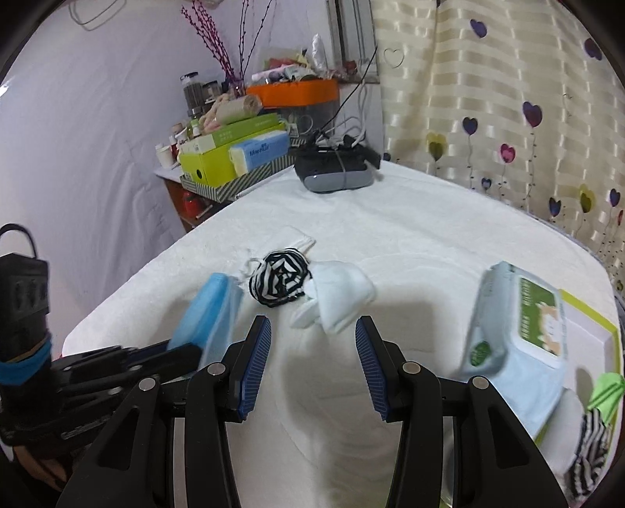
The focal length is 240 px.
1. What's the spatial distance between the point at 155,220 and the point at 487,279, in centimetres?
122.7 centimetres
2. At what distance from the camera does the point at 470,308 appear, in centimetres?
21.7 centimetres
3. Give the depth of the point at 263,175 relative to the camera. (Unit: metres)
0.521 metres
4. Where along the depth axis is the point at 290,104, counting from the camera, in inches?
23.7 inches
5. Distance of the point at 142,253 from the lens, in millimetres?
980 millimetres
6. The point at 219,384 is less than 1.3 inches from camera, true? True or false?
False
